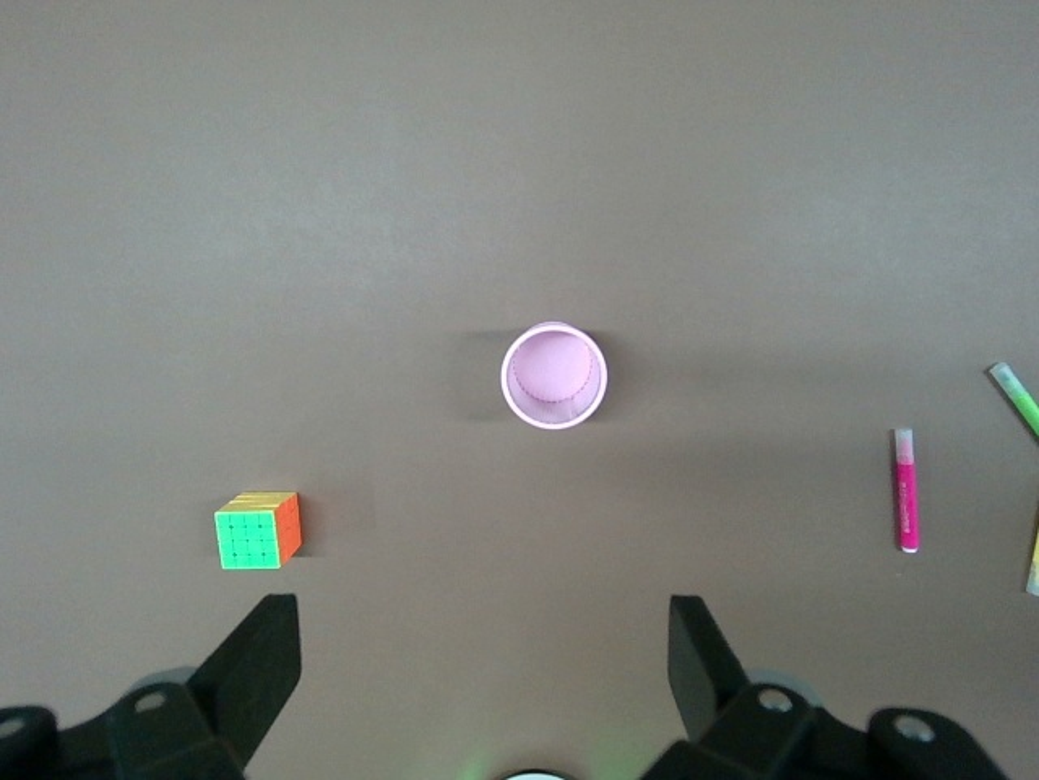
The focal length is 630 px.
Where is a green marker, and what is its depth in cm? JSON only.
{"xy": [1000, 372], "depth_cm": 61.8}
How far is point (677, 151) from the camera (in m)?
0.595
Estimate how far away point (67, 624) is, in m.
0.701
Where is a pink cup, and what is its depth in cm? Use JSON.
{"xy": [554, 366], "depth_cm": 62.6}
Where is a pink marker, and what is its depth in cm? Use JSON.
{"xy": [903, 434], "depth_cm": 63.4}
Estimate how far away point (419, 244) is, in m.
0.617
